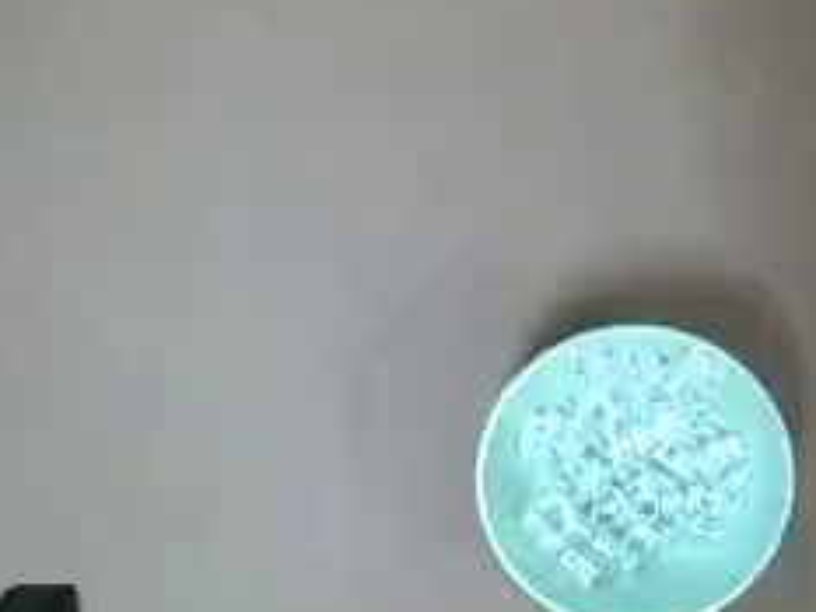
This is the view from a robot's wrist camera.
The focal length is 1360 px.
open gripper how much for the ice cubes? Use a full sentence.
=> The physical width of the ice cubes comes out to 0.097 m.
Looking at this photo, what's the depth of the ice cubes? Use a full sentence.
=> In this image, the depth of the ice cubes is roughly 0.611 m.
